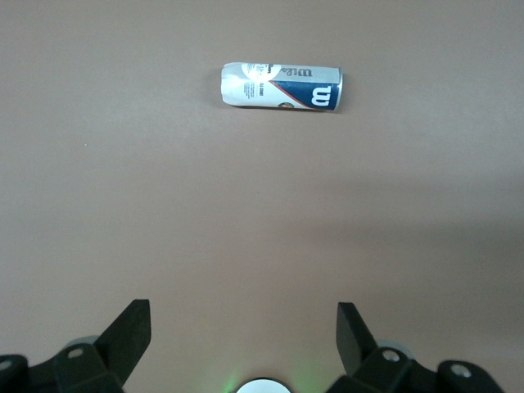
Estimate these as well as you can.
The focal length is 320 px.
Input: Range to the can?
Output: The camera sees the can at a depth of 550 mm.
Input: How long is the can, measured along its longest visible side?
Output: Along its longest axis, the can measures 211 mm.
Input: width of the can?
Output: A gripper closing on the can needs an opening of about 72 mm.
